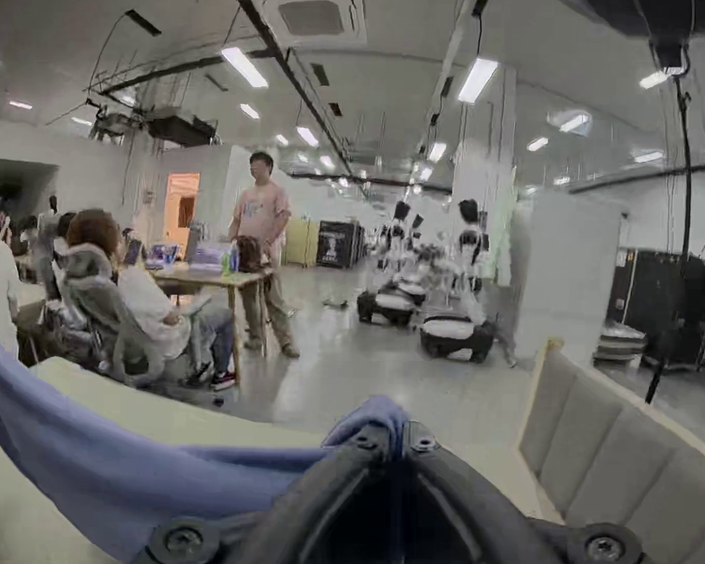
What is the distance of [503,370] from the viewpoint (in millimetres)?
2374

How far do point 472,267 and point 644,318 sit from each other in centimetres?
243.5

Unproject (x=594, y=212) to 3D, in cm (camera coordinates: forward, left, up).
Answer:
(215.2, -230.6, 71.8)

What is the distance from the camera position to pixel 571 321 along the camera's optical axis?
2362mm

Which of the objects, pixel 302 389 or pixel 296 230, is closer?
pixel 302 389

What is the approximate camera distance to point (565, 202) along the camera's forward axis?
223.4 cm

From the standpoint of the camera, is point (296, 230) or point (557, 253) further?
point (296, 230)

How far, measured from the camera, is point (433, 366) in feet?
7.985

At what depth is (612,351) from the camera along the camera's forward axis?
2.339 m

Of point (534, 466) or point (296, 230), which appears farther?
point (296, 230)

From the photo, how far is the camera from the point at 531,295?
8.059 ft

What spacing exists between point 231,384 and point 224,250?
0.883 metres

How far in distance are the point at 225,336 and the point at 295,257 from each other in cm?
481.9

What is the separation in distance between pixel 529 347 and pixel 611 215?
1.614 m

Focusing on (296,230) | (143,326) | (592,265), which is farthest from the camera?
(296,230)

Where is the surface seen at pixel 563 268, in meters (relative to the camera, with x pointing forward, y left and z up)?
(2.331, -1.993, 0.153)

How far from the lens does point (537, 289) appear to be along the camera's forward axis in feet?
7.982

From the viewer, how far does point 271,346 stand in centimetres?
262.0

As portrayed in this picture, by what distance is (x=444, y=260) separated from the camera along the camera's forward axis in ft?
8.524

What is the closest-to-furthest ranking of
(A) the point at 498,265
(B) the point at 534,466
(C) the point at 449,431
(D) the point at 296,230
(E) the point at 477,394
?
(B) the point at 534,466 < (C) the point at 449,431 < (E) the point at 477,394 < (A) the point at 498,265 < (D) the point at 296,230

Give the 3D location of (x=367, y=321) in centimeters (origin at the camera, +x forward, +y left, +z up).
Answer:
(355.9, -17.5, -47.4)

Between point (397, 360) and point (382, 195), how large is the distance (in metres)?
4.623

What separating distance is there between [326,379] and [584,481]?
1.913 meters
